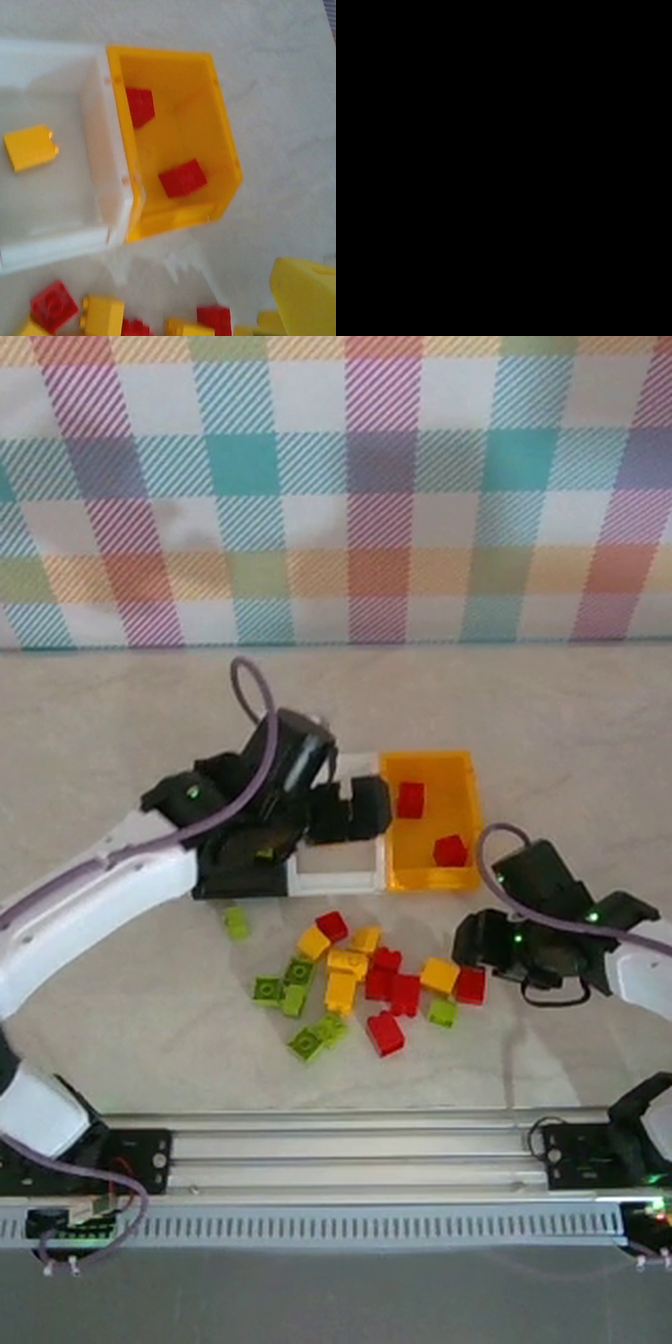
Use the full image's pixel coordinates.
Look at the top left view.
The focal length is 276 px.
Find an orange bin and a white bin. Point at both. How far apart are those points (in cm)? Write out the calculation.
Orange bin: pixel (222, 140), depth ≈ 28.2 cm
White bin: pixel (44, 241), depth ≈ 22.7 cm
Offset in the image plane ≈ 18.8 cm
Depth offset = 28.2 − 22.7 = 5.5 cm
Distance = √(offset in the image plane² + depth offset²) = √(18.8² + 5.5²) = 19.6 cm
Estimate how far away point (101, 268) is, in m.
0.28
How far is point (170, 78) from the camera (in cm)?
30.4
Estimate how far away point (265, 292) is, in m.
0.35
